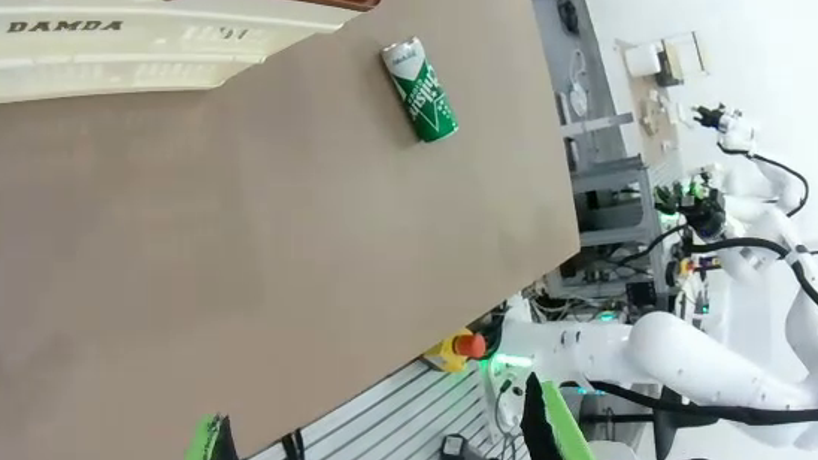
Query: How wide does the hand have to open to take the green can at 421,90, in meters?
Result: 0.062 meters wide.
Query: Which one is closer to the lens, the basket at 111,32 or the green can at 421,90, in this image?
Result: That would be the basket.
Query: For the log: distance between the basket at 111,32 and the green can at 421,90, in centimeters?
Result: The distance is about 49.5 centimeters.
